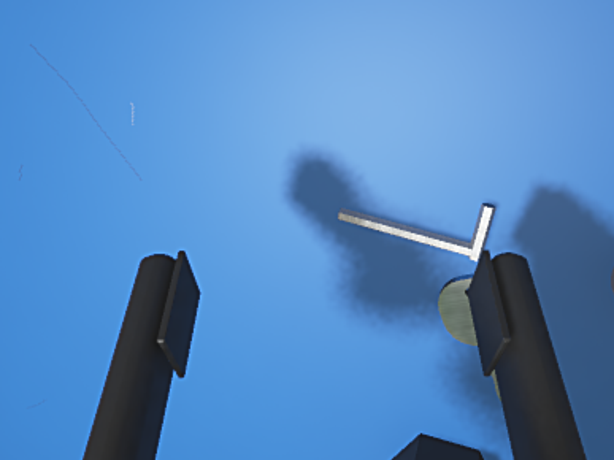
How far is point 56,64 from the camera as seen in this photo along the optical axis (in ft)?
0.665

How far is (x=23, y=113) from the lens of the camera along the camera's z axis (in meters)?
0.218

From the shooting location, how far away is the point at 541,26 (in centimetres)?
13.8

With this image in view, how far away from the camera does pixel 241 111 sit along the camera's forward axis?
0.182 m

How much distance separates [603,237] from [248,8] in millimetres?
134

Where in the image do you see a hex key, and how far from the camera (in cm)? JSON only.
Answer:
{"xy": [430, 237], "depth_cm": 17.1}

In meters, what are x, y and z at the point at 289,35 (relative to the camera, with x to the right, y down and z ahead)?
(-0.006, -0.064, 0.165)

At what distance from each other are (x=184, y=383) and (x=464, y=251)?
14.4 centimetres

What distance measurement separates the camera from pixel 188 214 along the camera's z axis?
208mm

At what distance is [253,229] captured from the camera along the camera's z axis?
19.9 cm

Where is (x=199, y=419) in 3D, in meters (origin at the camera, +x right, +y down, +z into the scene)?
(-0.049, 0.086, 0.250)

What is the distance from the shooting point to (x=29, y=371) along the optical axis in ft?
0.925

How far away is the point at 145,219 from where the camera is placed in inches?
8.52
